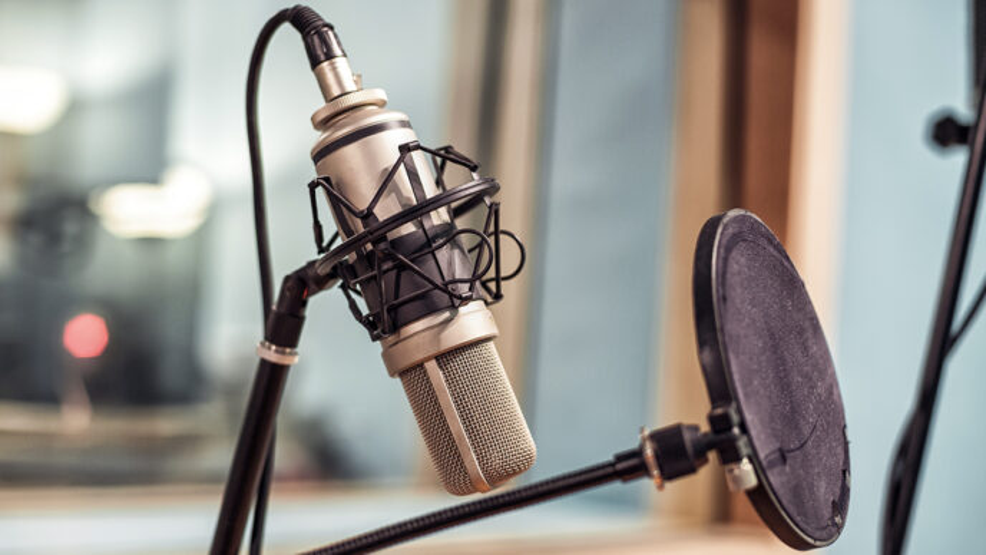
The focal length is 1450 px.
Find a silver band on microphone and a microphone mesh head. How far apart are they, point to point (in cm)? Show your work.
Silver band on microphone: pixel (437, 336), depth: about 66.4 cm
Microphone mesh head: pixel (475, 418), depth: about 67.7 cm
Difference across the image: about 4.2 cm
Depth difference = 67.7 - 66.4 = 1.3 cm
Distance = sqrt(difference across the image^2 + depth difference^2) = sqrt(4.2^2 + 1.3^2) = 4.4 cm
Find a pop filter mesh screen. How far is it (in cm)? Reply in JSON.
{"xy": [781, 380], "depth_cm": 63.7}
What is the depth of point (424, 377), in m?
0.680
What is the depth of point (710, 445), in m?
0.594
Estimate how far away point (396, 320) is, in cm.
67.3
